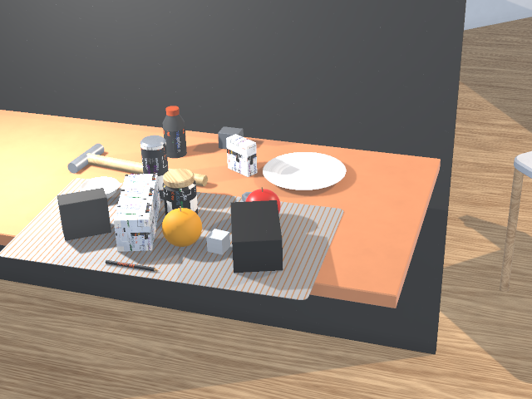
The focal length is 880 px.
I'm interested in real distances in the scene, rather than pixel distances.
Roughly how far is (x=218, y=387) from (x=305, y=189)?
78.6 cm

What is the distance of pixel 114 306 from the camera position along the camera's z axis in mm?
2748

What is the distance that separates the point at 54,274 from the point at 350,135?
3.693 feet

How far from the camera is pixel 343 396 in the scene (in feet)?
7.739

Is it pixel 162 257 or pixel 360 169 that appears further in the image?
pixel 360 169

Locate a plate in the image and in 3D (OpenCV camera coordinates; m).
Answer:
(304,170), at (0.087, -0.064, 1.971)

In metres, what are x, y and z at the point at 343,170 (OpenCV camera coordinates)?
(0.172, -0.063, 1.943)

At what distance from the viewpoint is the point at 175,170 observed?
1786 mm

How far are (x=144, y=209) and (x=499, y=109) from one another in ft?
8.801

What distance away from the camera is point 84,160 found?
2010 millimetres

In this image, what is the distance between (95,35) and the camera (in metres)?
2.347

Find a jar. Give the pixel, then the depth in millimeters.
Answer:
[179,190], 1750 millimeters

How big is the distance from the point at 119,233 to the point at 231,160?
0.393 meters

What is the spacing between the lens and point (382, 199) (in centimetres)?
185.6

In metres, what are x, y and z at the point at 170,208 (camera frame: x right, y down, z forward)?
(-0.192, 0.018, 1.773)

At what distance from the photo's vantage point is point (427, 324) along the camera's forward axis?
246.1 centimetres

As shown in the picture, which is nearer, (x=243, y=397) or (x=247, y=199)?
(x=247, y=199)

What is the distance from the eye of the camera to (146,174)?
1.829 m
